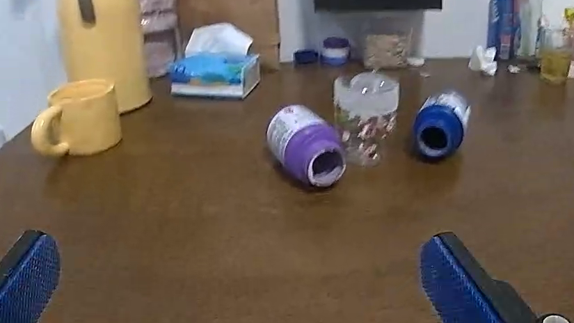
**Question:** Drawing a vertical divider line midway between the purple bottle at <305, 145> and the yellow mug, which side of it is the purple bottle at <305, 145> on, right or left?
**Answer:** right

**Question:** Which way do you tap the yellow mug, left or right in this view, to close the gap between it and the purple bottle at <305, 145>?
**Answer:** right

